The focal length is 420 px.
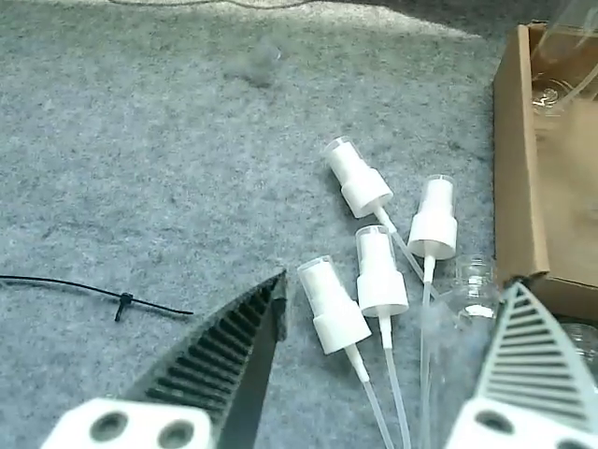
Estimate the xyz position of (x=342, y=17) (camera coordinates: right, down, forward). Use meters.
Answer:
(0.031, -0.145, 0.298)

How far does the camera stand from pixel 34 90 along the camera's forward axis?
27.2 cm

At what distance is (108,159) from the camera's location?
0.812ft

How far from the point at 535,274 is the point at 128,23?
29.7cm

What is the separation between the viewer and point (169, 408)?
0.078 metres

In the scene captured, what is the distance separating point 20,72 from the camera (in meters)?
0.279

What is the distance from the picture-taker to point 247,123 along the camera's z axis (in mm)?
258

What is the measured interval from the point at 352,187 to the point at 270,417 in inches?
4.56

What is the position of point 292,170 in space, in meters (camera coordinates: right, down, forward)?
(-0.003, -0.030, 0.243)

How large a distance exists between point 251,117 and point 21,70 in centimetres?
16.0

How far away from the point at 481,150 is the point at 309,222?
0.111 m

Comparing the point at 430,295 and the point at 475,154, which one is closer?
the point at 430,295

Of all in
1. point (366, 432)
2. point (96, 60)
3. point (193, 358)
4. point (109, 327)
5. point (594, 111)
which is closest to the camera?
point (193, 358)

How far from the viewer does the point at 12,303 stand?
0.691ft

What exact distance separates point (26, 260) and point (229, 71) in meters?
0.163

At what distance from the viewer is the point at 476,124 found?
0.256 meters

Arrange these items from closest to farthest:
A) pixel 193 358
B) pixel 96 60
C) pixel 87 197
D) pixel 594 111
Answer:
1. pixel 193 358
2. pixel 87 197
3. pixel 594 111
4. pixel 96 60

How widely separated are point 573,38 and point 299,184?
0.172 meters

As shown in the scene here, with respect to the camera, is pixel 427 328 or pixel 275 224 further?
pixel 275 224

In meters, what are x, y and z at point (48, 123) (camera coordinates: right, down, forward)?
(-0.154, -0.061, 0.260)

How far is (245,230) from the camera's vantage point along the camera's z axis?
8.91 inches

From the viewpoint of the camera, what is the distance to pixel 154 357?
0.198m

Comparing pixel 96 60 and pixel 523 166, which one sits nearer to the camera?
pixel 523 166
